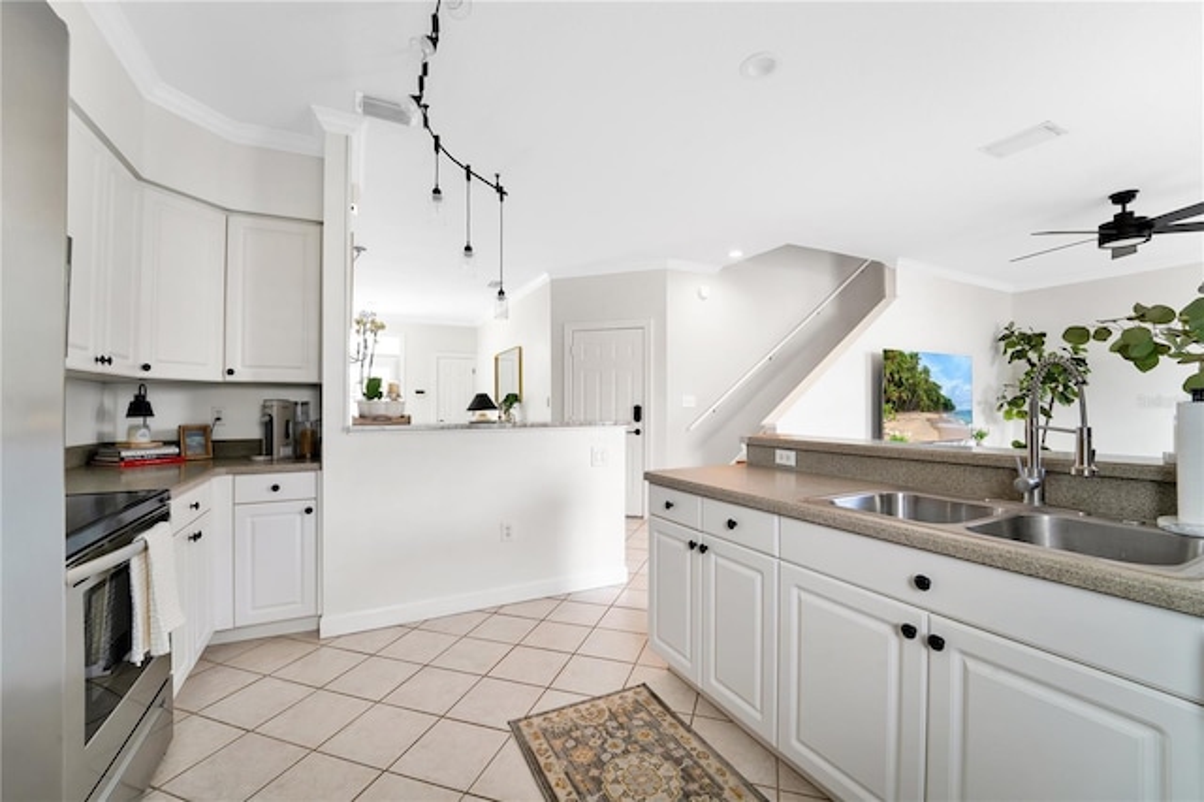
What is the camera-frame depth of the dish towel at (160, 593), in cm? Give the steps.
Opposite edges: (157, 523), (156, 657)
Real span across the line of sight: about 35.9 cm
Span in pixels = sqrt((157 - 156)^2 + (657 - 523)^2) = 134 px
Focal length: about 500 px
Depth = focal length * real span / span in pixels = 500 * 35.9 / 134 = 134.0 cm
